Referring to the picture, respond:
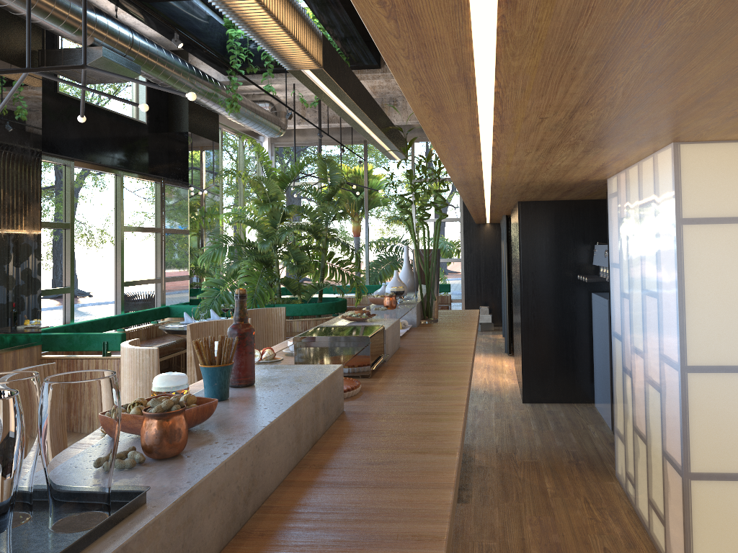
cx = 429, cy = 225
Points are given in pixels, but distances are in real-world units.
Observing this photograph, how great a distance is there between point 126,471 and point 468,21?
1.04 meters

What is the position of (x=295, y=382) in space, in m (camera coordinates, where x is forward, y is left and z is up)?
(1.84, 0.39, -0.45)

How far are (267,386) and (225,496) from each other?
643 millimetres

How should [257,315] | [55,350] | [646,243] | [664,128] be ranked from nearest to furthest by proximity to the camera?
[664,128] < [646,243] < [257,315] < [55,350]

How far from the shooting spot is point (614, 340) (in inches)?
169

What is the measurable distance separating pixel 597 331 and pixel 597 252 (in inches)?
29.3

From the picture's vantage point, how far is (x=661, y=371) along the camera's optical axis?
3.13 metres

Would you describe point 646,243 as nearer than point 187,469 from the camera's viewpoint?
No

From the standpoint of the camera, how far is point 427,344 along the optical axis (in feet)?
11.5

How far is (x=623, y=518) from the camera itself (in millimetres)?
3681

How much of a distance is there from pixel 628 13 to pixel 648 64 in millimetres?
392

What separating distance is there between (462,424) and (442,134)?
3.73 feet

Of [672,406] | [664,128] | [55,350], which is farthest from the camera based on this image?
[55,350]

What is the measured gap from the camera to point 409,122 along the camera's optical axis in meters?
12.2

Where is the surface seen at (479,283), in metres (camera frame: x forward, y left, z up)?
(12.56, -0.98, -1.14)

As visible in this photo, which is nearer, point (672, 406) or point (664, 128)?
point (664, 128)

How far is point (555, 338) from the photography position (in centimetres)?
638

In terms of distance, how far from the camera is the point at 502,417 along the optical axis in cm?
587

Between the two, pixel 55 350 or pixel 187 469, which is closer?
pixel 187 469

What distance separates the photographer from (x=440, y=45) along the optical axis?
4.62 feet

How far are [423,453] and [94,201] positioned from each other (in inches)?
280

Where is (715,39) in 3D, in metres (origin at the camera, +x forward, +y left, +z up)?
(1.41, -0.63, 0.41)

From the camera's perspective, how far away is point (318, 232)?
933cm
